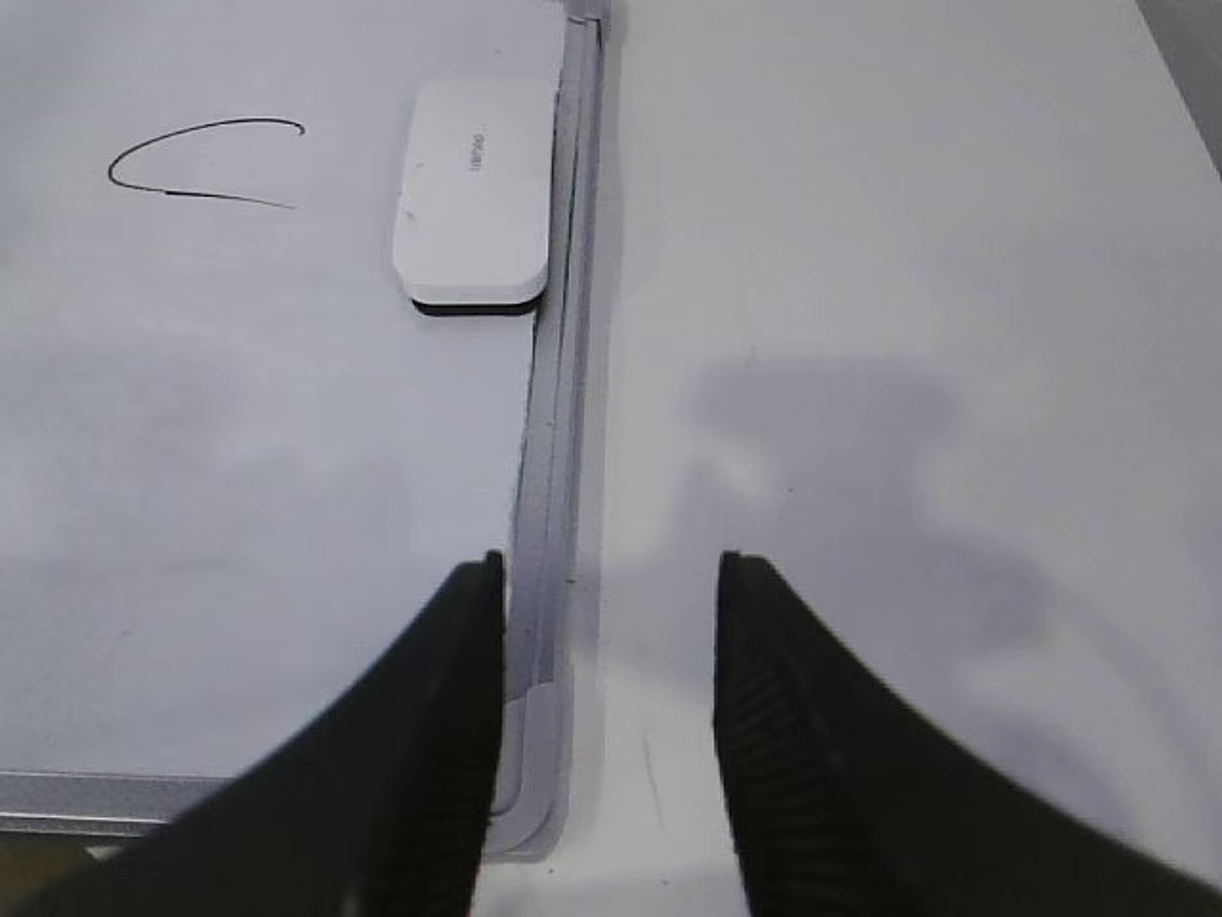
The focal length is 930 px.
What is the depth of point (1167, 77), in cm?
50.1
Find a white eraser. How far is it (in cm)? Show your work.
Pixel: (472, 224)
Endpoints: (402, 192), (551, 200)
Span in the image = √((551 − 402)² + (200 − 192)²) = 149 px
Real span ≈ 6.0 cm
Distance from the camera = focal length × real span / span in the image = 930 × 6.0 / 149 = 37.4 cm
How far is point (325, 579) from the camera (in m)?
0.32
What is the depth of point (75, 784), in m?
0.28
